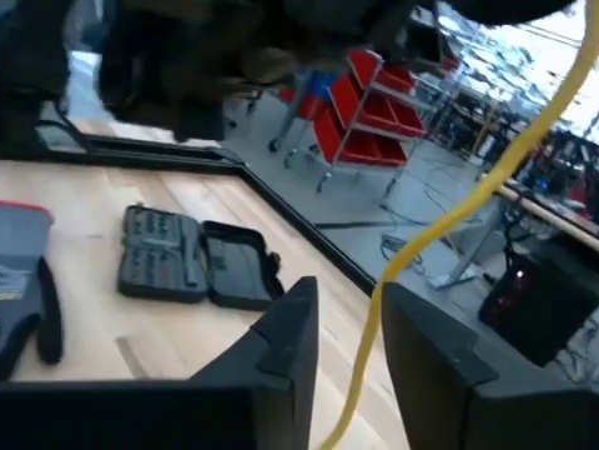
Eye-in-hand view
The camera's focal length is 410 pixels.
depth separation the spot at pixel [151, 424] to the spot at pixel [517, 281] (cm) ... 237
d_depth(the spot at pixel [61, 313], the spot at pixel [301, 58]) (cm) ... 16
the spot at pixel [5, 333] z distance from camera (cm) ... 31
